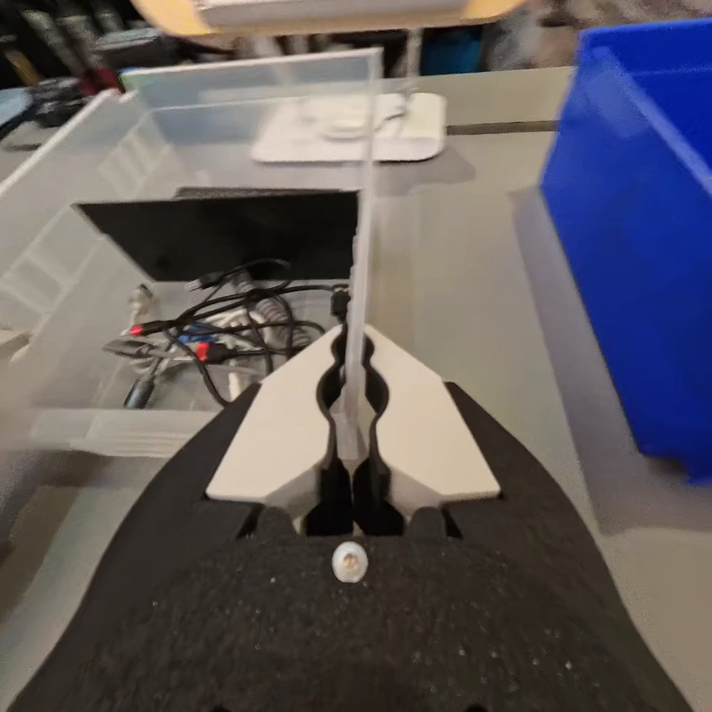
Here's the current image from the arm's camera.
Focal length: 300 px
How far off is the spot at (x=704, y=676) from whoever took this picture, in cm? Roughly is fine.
Roughly 12 cm
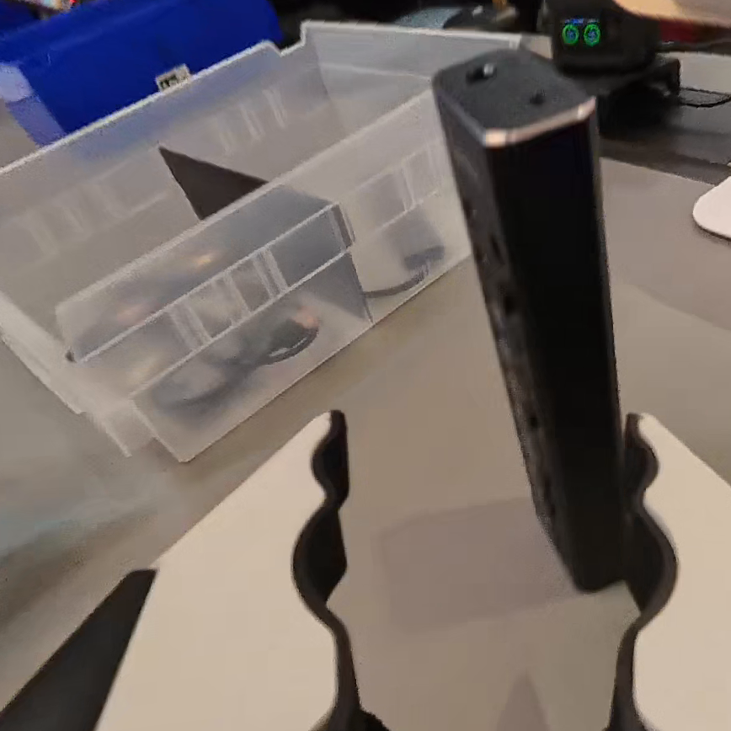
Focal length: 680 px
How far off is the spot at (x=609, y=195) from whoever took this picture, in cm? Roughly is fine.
Roughly 45 cm
